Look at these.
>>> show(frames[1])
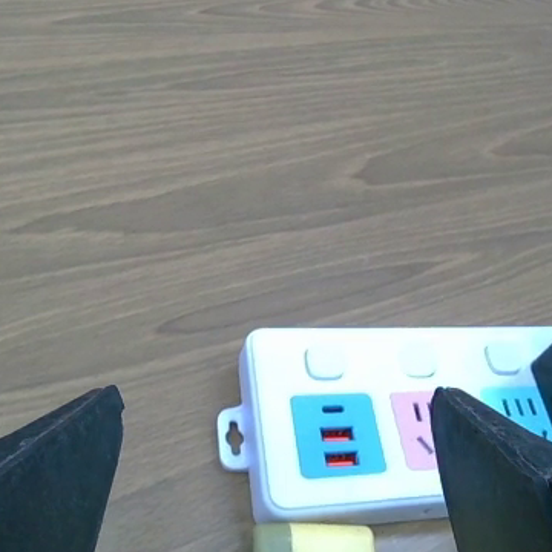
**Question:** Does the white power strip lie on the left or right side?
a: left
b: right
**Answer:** b: right

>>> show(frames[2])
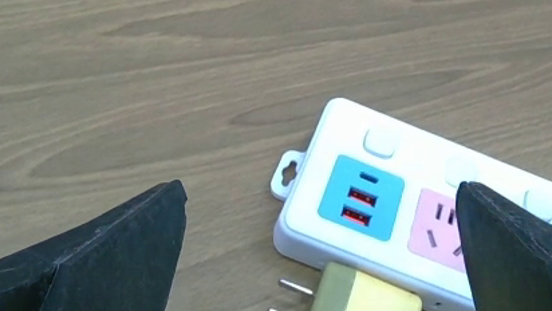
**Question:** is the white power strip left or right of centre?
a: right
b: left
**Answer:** a: right

